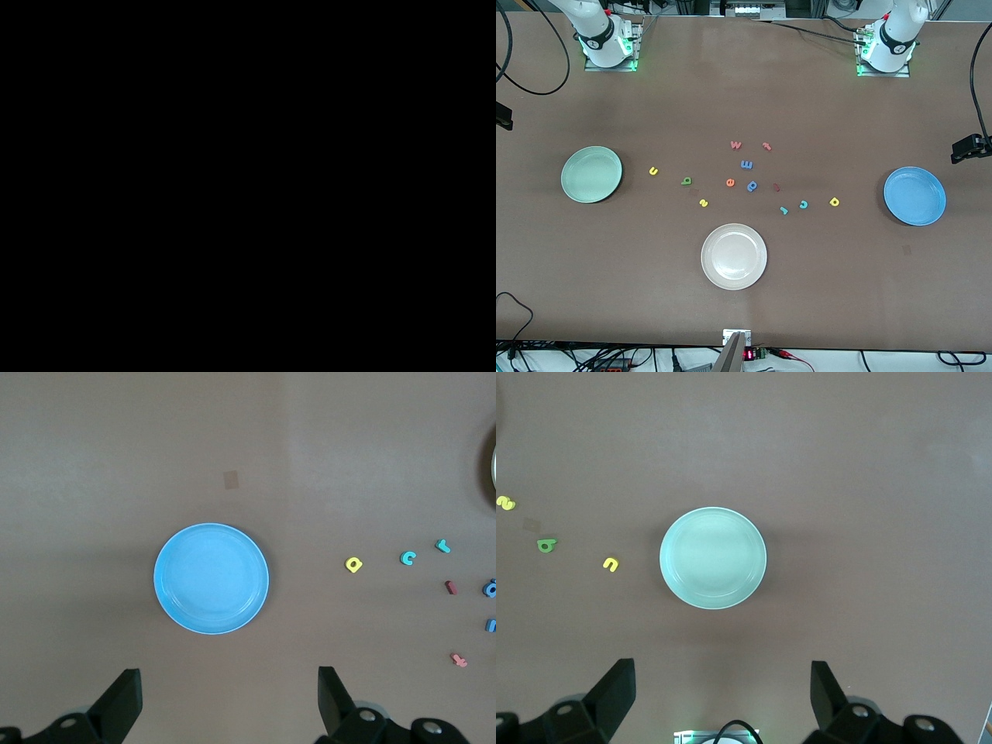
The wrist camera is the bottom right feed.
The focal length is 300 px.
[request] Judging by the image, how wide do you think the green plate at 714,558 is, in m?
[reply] Around 0.199m.
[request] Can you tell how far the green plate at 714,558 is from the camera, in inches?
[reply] Around 22.9in.
